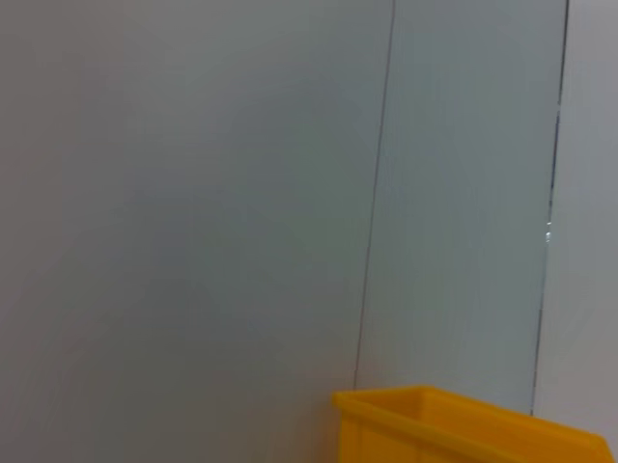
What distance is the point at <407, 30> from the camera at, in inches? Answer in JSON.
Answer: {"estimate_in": 25.2}
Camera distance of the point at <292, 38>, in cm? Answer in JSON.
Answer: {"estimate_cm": 52.9}
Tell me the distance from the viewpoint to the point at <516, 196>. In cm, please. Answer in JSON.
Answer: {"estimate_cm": 82.0}
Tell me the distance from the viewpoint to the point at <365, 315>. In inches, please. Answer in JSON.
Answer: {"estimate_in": 23.9}
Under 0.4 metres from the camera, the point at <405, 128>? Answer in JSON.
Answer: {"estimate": false}
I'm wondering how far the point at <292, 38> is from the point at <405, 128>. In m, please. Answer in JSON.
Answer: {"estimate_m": 0.177}
